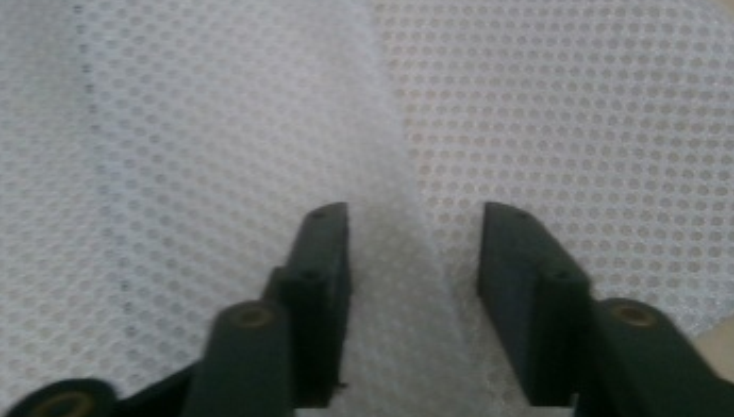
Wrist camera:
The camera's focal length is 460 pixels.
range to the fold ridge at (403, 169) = 12 cm.
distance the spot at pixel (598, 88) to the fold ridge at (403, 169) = 6 cm.
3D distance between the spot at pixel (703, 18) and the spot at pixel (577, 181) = 5 cm.
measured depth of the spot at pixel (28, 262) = 10 cm.
